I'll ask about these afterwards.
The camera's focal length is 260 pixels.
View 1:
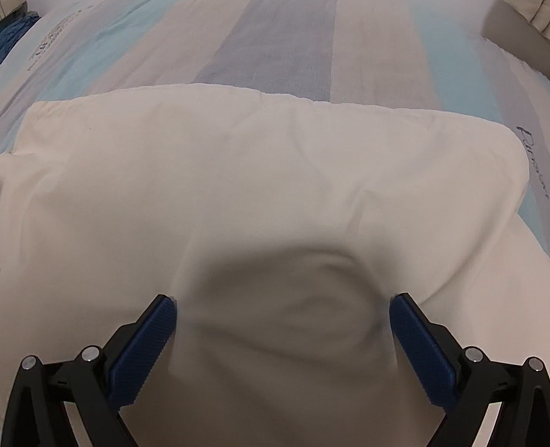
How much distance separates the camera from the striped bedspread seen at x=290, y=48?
Around 28.5 cm.
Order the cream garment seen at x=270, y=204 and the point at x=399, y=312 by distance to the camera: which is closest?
The point at x=399, y=312.
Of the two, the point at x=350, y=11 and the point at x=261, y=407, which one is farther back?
The point at x=350, y=11.
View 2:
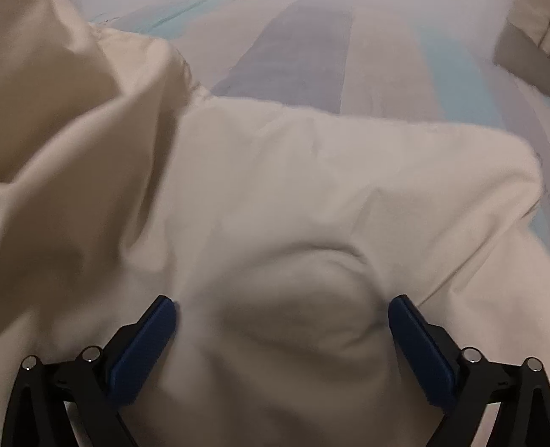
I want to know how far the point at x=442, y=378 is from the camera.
Around 6.1 cm.
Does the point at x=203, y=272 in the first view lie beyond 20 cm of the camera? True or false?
False.
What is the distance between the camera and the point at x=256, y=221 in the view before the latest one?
Around 13.8 cm.
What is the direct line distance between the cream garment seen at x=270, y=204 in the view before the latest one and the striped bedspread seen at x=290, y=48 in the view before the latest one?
Around 26.0 cm.
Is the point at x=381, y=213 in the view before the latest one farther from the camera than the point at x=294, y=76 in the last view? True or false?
False.
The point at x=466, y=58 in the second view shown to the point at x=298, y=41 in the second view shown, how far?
Around 39.4 cm.
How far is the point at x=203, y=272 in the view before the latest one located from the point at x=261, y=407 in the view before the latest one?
Around 7.5 cm.
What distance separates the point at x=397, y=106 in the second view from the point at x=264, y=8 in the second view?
Around 42.3 cm.
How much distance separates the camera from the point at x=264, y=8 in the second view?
Around 44.7 cm.
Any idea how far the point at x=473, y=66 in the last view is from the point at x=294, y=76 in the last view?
Around 42.7 cm.
